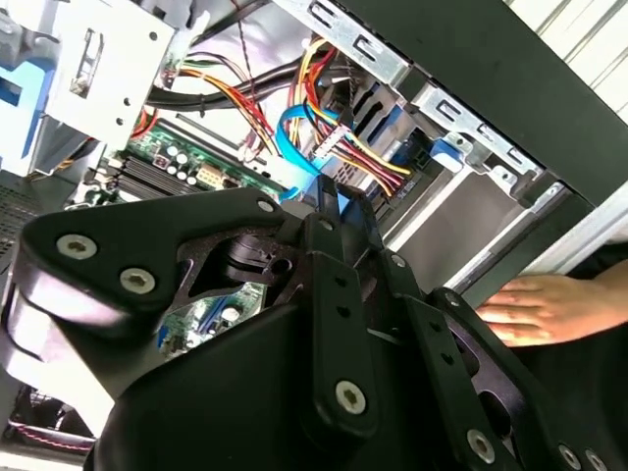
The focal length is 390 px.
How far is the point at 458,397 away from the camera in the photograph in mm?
76

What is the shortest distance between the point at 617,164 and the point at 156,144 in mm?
314

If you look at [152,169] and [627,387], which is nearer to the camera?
[152,169]

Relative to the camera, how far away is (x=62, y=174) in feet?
1.118

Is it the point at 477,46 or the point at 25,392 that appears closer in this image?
the point at 477,46

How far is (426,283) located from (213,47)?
23.9cm

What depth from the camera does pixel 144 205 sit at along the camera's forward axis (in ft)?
0.287

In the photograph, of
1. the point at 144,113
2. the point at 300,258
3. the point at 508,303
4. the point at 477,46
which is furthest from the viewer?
the point at 508,303

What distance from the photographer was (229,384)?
65 millimetres

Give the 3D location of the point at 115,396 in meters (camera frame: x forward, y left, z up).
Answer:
(0.062, 0.032, -0.027)

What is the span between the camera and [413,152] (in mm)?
202

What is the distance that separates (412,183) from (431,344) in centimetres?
12.1

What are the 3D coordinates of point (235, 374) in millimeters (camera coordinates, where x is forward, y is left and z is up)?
(67, 13, -24)

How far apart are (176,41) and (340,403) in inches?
9.85

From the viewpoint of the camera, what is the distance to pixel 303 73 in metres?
0.240

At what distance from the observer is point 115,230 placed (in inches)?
3.02

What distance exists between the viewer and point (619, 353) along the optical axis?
553mm

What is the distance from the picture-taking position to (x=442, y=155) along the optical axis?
19.1cm

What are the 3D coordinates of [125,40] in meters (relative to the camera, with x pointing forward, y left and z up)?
(0.151, 0.074, 0.076)

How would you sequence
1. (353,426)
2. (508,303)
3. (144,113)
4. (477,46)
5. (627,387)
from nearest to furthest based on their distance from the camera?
(353,426) < (477,46) < (144,113) < (508,303) < (627,387)

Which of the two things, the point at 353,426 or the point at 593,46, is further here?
the point at 593,46

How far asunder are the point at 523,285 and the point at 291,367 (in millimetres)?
456

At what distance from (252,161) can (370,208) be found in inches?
8.56
